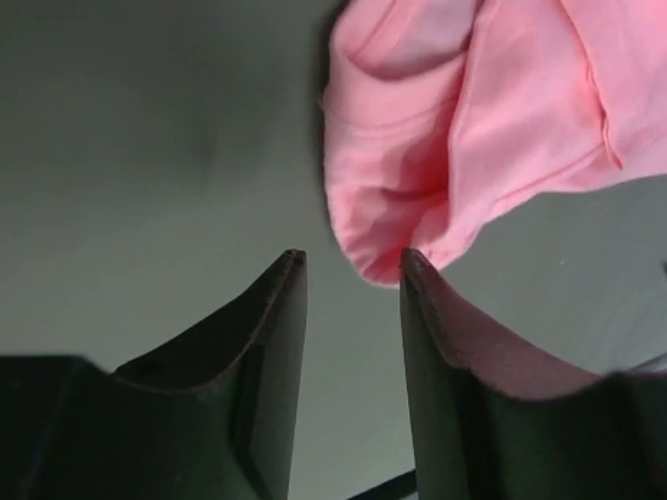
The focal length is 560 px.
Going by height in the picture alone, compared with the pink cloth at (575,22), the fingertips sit lower.
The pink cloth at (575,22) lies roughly 12 cm from the fingertips.
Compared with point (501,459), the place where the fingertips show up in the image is higher.
